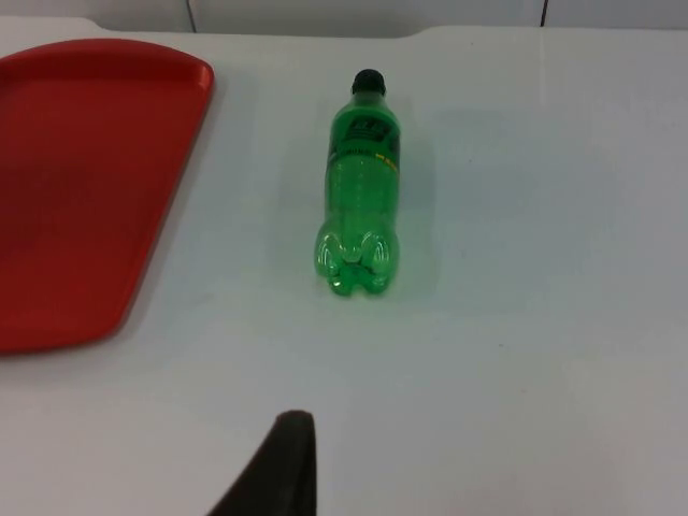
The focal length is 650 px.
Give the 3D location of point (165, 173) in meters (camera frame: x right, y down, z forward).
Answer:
(-0.159, -0.093, 0.589)

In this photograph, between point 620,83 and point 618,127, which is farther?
point 620,83

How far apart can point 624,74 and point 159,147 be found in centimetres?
45.4

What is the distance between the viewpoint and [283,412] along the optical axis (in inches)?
16.81

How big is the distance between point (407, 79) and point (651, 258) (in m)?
0.303

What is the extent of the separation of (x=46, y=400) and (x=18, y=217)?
0.635 feet

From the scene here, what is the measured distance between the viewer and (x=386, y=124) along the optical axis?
532 mm

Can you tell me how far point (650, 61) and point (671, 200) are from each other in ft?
0.665

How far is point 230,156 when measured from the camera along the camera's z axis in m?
0.603

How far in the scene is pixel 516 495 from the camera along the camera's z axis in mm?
386

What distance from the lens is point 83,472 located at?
1.350 feet

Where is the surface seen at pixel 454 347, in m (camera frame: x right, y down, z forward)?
(0.077, 0.049, 0.454)

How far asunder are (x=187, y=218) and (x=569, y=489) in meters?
0.357

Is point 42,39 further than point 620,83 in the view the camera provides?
Yes

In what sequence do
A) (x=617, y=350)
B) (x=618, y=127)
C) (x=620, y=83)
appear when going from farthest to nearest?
(x=620, y=83), (x=618, y=127), (x=617, y=350)

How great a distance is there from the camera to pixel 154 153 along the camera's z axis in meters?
0.610

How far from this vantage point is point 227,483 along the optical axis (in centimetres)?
40.1

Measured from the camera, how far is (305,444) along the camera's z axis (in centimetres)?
10.2

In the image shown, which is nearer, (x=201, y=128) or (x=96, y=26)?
(x=201, y=128)

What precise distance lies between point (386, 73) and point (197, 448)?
1.415 feet

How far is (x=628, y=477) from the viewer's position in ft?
1.274

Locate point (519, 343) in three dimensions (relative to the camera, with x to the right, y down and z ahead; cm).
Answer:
(12.2, 4.6, 45.3)

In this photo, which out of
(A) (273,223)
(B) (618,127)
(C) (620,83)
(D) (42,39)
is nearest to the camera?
(A) (273,223)
